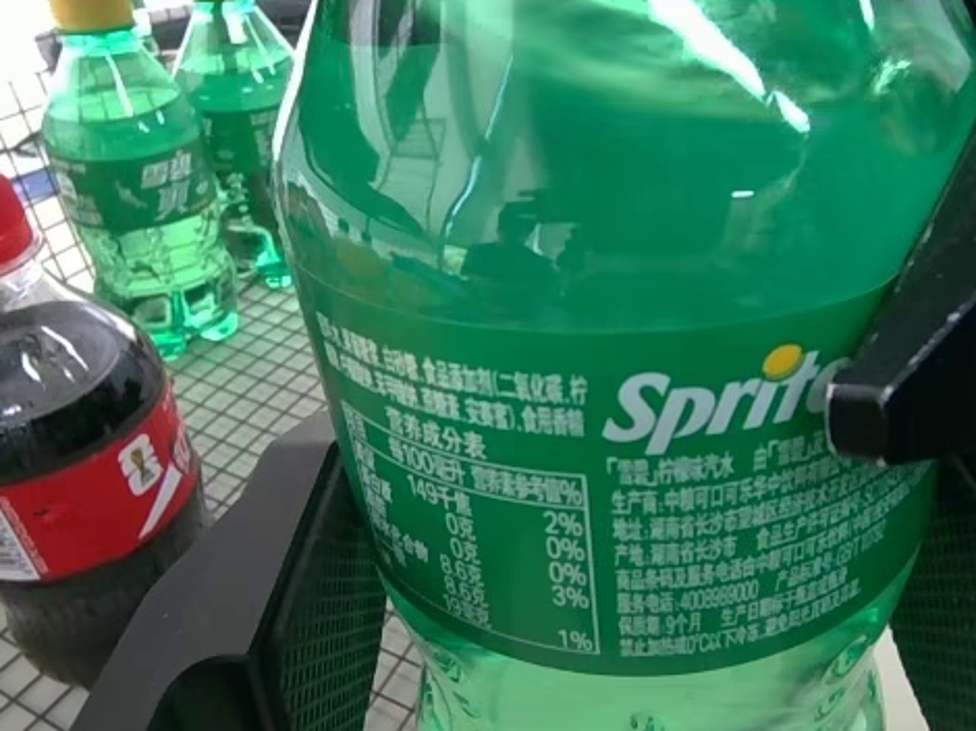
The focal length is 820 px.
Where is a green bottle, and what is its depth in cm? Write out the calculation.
Location: (121, 131)
Opposite edges: (58, 185), (200, 145)
Apparent size = √((200 - 58)² + (185 - 145)²) = 148 px
Actual size ≈ 5.7 cm
Distance from the camera = focal length × actual size / apparent size = 820 × 5.7 / 148 = 31.6 cm
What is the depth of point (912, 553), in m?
0.071
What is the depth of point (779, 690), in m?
0.070
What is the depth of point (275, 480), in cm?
7.4
